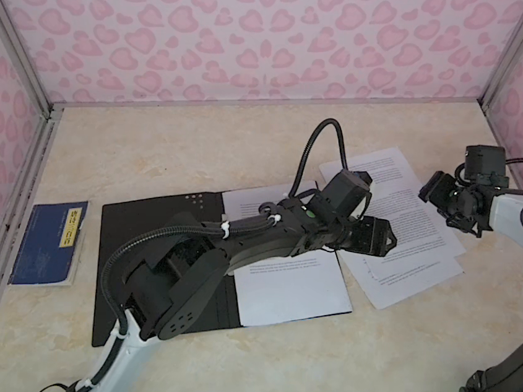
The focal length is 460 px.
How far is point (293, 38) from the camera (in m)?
1.12
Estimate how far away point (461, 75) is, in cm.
120.7
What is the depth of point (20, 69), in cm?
115.2
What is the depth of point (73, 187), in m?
1.07
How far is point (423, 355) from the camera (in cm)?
83.4
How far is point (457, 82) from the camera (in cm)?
122.4
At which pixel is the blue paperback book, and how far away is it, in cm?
(49, 246), 95.6 cm
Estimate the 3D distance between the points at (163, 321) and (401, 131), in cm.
85.2
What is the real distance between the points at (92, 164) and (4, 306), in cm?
35.9
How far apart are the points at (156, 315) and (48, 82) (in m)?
0.87
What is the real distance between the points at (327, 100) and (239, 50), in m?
0.29
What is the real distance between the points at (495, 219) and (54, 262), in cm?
80.1
